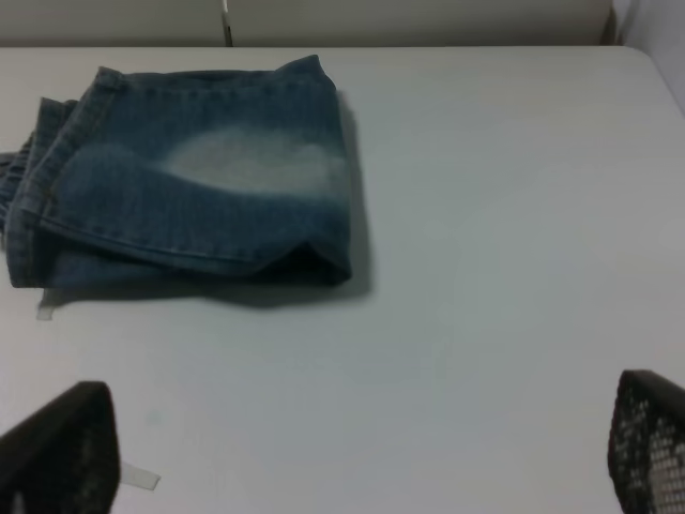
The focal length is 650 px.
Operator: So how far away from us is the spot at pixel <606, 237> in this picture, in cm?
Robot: The spot at pixel <606, 237> sits about 50.9 centimetres away.
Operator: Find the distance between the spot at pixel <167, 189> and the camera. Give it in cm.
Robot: Close to 48.4 centimetres.
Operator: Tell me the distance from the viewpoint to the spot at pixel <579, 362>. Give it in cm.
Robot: Somewhere near 43.6 centimetres.
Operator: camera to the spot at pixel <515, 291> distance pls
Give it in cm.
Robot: It's about 47.2 centimetres away.
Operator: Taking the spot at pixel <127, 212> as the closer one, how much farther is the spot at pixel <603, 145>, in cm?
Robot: Around 11.5 centimetres, I think.
